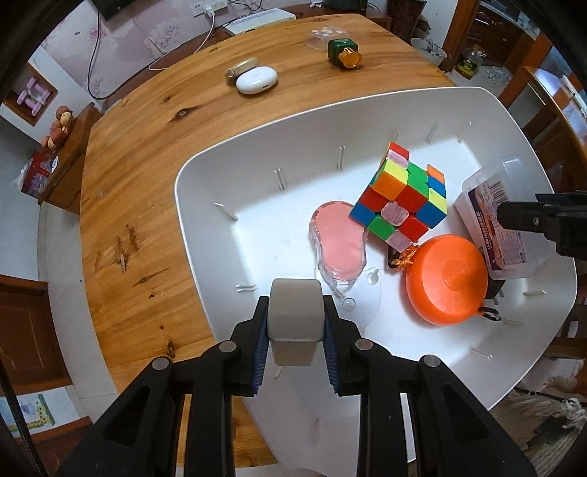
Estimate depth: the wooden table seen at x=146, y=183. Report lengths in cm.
23
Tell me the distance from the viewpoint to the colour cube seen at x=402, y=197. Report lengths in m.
0.13
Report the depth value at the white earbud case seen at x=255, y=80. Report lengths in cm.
22
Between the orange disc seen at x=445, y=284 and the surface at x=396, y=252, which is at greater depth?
surface at x=396, y=252
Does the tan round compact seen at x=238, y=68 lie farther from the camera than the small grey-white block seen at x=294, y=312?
yep
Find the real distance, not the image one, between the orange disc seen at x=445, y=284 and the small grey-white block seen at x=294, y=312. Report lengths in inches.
5
